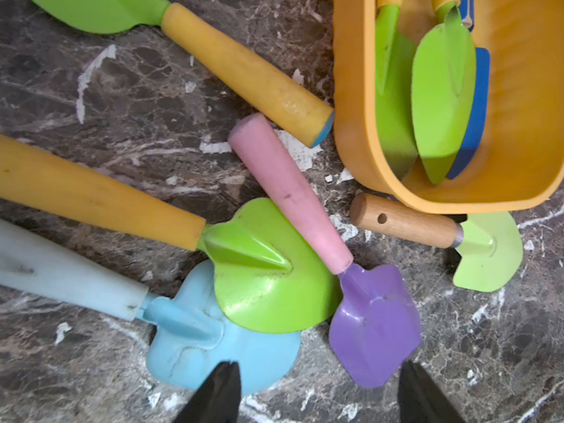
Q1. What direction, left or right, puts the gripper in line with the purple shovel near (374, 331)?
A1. Easy: right.

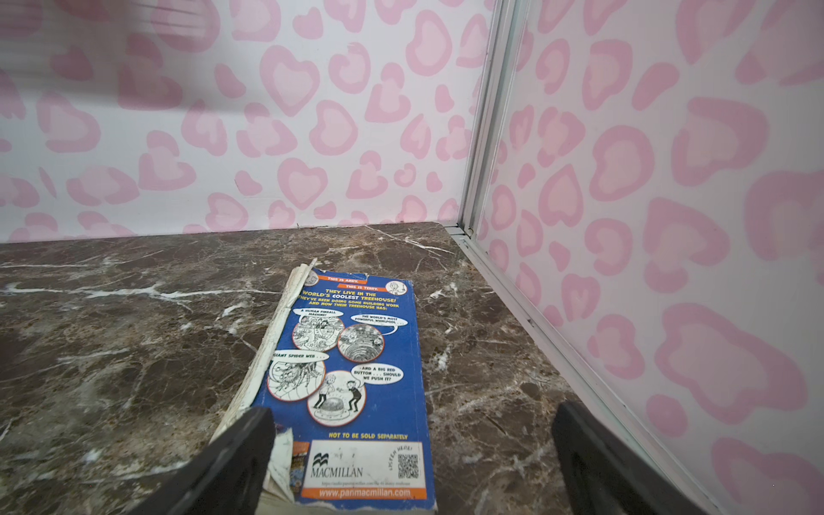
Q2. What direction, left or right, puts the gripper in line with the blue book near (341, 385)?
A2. Easy: left.

